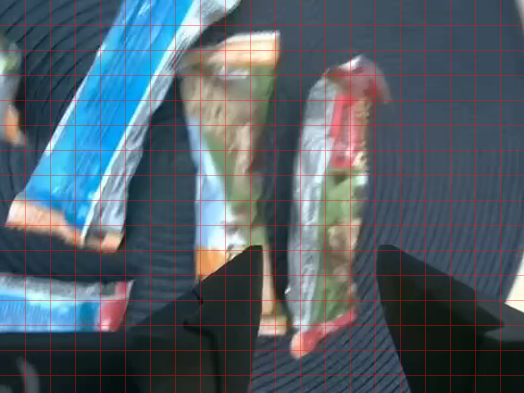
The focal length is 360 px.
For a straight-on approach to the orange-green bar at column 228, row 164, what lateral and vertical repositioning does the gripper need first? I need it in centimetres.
3.4 cm to the left and 1.8 cm up
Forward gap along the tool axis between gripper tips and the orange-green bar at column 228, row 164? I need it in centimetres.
About 4.3 cm
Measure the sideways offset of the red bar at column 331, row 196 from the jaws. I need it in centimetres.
0.8 cm to the right
